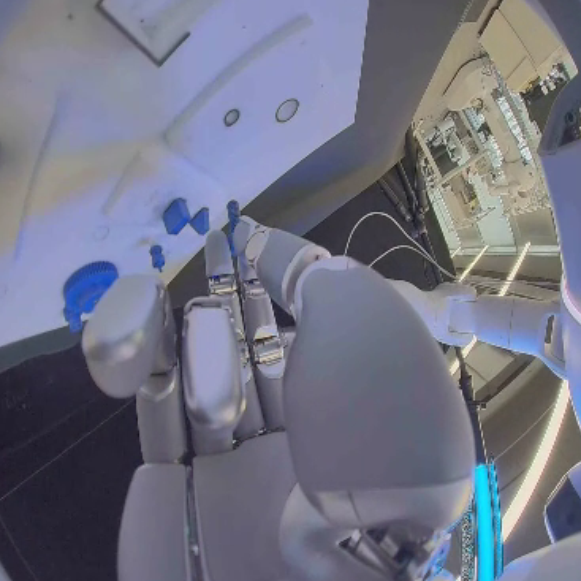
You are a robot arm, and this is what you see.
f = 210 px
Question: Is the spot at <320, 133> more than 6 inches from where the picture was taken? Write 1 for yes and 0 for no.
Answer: 1

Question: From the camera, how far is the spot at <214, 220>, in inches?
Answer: 10.0 inches

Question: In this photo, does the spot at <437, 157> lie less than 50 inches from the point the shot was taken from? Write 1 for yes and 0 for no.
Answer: 0

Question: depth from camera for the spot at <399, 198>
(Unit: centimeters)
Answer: 64.0 centimeters

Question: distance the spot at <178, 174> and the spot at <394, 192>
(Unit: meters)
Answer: 0.686 meters

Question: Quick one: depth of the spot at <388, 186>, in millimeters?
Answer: 635 millimeters

